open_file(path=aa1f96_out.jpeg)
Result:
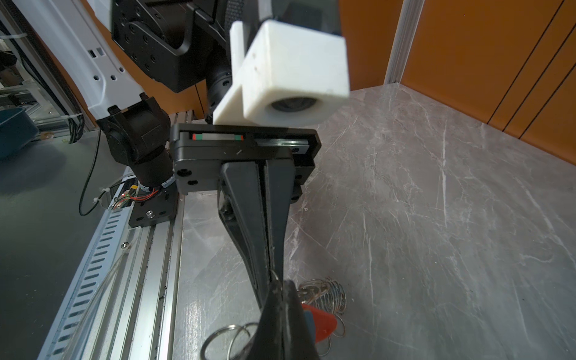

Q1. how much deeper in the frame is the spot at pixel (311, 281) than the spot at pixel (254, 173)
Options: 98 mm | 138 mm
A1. 138 mm

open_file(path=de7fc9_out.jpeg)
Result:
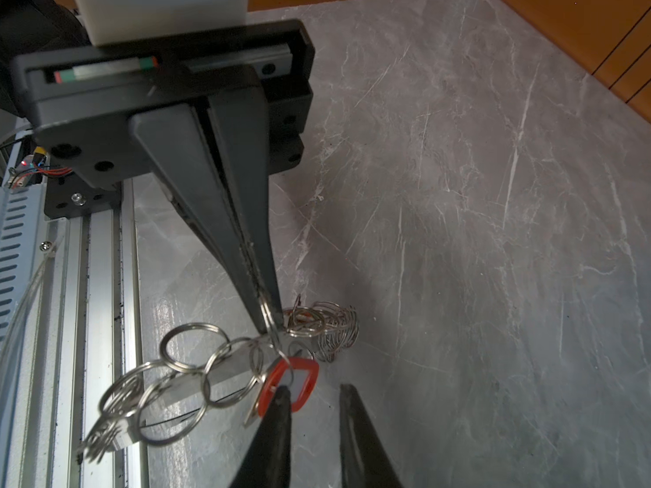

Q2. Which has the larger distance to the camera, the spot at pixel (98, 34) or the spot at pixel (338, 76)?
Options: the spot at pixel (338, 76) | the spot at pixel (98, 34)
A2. the spot at pixel (338, 76)

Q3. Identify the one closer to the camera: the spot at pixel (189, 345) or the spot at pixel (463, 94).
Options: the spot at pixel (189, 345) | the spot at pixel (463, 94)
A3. the spot at pixel (189, 345)

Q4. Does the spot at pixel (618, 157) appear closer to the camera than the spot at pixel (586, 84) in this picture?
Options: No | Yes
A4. Yes

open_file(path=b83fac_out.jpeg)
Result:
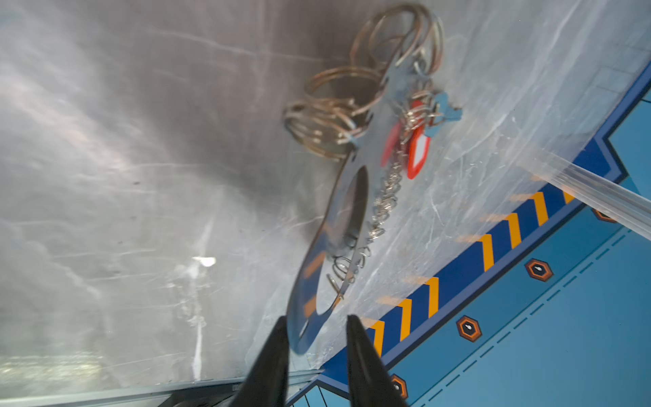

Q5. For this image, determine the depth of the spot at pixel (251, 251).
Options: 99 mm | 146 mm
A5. 146 mm

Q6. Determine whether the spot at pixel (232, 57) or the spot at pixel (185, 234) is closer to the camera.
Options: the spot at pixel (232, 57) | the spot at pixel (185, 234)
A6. the spot at pixel (232, 57)

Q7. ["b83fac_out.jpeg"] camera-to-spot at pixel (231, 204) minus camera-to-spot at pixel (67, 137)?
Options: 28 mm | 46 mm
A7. 46 mm

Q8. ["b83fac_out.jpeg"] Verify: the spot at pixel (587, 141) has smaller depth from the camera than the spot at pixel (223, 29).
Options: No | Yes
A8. No

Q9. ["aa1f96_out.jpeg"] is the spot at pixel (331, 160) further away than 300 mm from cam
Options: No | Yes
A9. Yes

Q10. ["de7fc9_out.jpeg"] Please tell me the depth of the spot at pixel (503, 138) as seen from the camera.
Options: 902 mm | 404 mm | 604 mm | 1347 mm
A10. 404 mm

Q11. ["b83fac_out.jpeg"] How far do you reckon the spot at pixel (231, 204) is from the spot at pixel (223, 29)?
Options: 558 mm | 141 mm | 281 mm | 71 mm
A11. 71 mm

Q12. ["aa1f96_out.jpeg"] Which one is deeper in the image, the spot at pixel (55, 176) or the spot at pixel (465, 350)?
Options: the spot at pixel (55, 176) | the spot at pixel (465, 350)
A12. the spot at pixel (55, 176)

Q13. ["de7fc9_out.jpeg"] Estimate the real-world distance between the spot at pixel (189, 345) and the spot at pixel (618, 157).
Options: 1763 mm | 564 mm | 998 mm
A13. 564 mm

